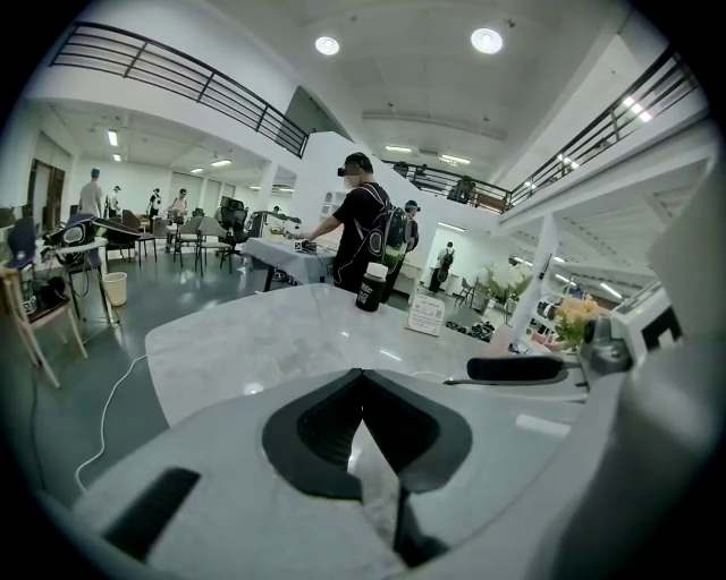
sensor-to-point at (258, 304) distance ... 0.42 m
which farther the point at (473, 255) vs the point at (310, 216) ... The point at (473, 255)
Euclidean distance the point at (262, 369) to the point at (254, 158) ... 4.82 m
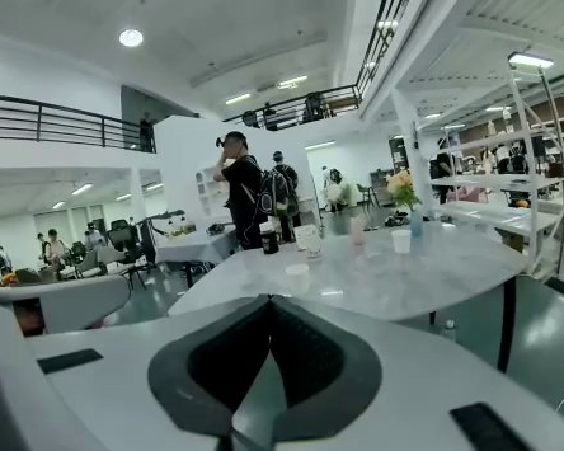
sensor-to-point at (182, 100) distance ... 5.24 m
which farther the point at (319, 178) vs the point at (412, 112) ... The point at (319, 178)
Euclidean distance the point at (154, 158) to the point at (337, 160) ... 5.15 m
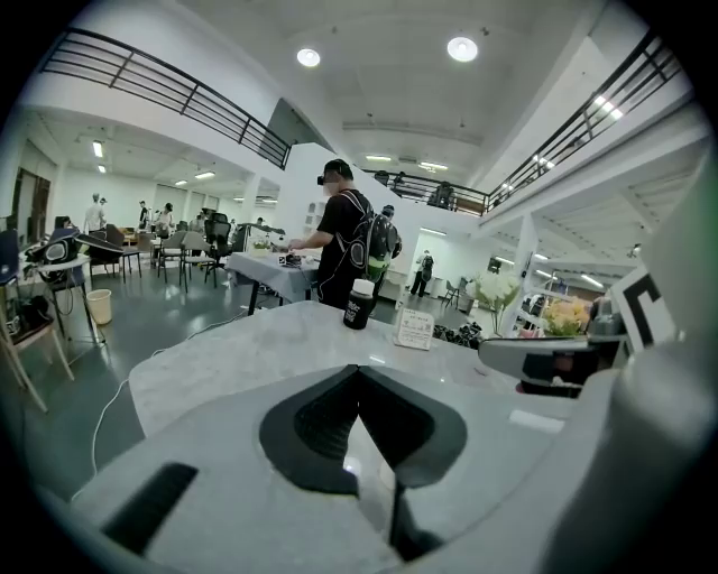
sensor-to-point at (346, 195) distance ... 1.07 m
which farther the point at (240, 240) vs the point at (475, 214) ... The point at (475, 214)
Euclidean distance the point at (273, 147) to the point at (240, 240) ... 2.79 m
